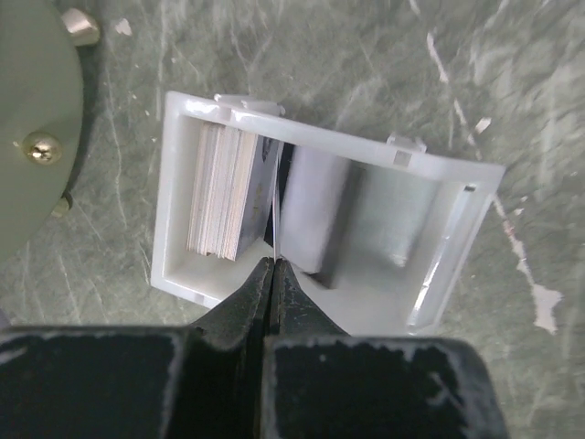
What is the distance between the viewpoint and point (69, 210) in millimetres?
333

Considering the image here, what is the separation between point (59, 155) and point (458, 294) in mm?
299

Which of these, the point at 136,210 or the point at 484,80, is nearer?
the point at 484,80

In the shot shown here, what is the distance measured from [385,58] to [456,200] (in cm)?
9.9

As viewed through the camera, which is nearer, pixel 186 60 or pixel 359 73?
pixel 359 73

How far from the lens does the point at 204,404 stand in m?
0.044

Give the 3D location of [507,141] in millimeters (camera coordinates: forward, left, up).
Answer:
(216, -132, 49)

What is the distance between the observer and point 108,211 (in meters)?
0.320

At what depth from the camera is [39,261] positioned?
366 mm

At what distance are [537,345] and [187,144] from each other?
269mm

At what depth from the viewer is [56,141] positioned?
24.6 cm

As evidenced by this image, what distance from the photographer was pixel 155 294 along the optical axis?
33.4 centimetres

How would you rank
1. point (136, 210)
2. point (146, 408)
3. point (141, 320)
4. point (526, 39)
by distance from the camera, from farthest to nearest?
point (141, 320) > point (136, 210) > point (526, 39) > point (146, 408)

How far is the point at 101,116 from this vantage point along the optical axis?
29.2 cm

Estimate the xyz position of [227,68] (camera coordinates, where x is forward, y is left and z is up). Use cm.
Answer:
(25.1, 4.5, 10.8)

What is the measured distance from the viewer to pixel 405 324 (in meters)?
0.224

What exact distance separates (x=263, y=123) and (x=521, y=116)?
0.509 feet
